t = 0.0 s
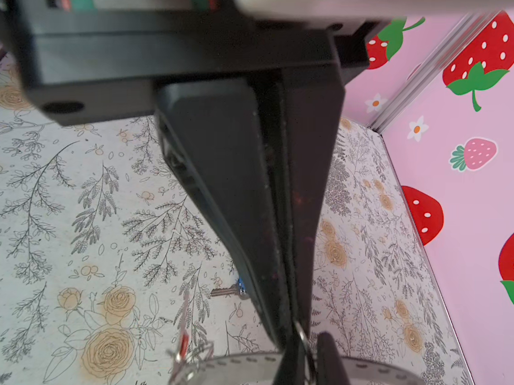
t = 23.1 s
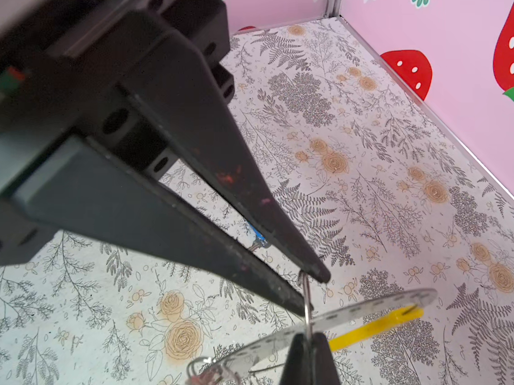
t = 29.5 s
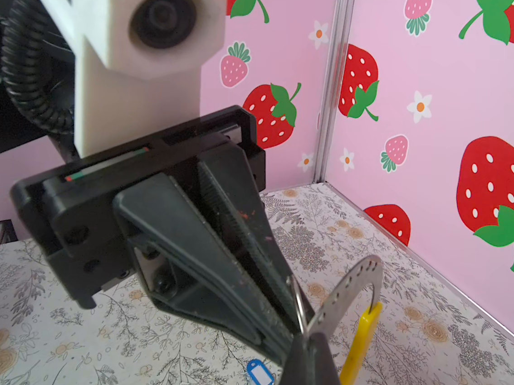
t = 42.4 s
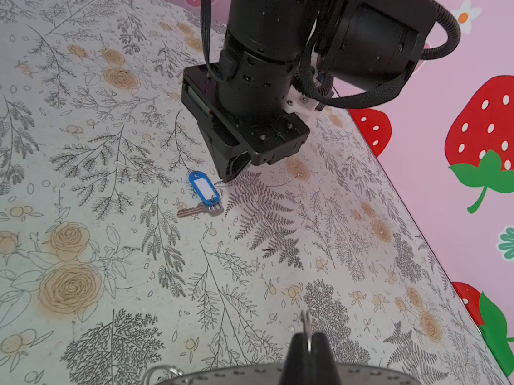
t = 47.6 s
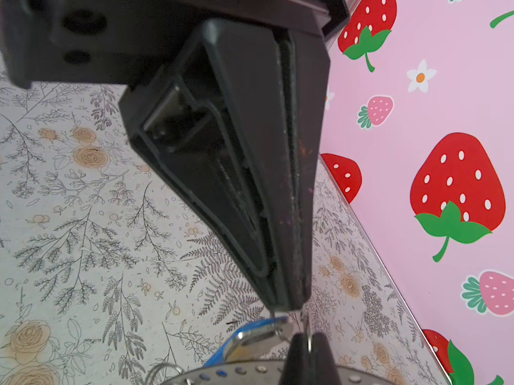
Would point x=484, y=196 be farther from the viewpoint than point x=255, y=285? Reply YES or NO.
YES.
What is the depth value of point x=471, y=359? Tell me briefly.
Looking through the camera, point x=471, y=359 is about 475 mm away.
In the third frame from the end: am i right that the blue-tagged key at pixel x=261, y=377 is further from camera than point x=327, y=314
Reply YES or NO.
YES.
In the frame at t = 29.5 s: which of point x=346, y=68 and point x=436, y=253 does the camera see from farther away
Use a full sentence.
Of point x=346, y=68 and point x=436, y=253, the more remote from the camera is point x=346, y=68.
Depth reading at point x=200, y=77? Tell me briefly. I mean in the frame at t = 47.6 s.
The depth of point x=200, y=77 is 83 mm.
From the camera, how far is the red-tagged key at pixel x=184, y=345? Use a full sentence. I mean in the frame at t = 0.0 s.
The camera is separated from the red-tagged key at pixel x=184, y=345 by 318 mm.
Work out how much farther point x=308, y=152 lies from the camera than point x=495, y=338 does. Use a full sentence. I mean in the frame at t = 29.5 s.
The offset in depth of point x=308, y=152 relative to point x=495, y=338 is 451 mm.
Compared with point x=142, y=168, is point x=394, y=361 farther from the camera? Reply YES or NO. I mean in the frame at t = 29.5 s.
YES.
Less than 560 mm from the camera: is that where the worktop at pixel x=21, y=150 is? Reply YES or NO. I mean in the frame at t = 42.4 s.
YES.
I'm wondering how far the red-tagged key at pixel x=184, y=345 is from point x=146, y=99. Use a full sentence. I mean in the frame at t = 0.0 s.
The actual distance between point x=146, y=99 and the red-tagged key at pixel x=184, y=345 is close to 293 mm.
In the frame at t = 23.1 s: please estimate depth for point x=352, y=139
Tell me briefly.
Measured from the camera, point x=352, y=139 is 518 mm away.
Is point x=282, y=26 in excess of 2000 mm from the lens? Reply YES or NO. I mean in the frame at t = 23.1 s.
NO.
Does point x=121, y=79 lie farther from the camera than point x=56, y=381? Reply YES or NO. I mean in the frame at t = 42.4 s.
YES.
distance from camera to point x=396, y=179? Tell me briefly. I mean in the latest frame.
Point x=396, y=179 lies at roughly 608 mm from the camera.
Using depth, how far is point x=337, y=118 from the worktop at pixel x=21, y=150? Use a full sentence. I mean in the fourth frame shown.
The distance of point x=337, y=118 from the worktop at pixel x=21, y=150 is about 527 mm.
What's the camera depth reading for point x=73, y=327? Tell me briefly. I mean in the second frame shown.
The z-distance from the camera to point x=73, y=327 is 377 mm.
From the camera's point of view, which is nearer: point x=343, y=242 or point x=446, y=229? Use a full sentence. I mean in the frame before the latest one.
Looking at point x=343, y=242 and point x=446, y=229, what sits nearer the lens is point x=343, y=242.
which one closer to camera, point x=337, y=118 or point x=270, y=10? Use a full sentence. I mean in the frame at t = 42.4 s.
For point x=337, y=118 versus point x=270, y=10, closer to the camera is point x=270, y=10.
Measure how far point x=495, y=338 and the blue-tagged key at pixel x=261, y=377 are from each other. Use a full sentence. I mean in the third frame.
distance from point x=495, y=338 to the blue-tagged key at pixel x=261, y=377 is roughly 391 mm
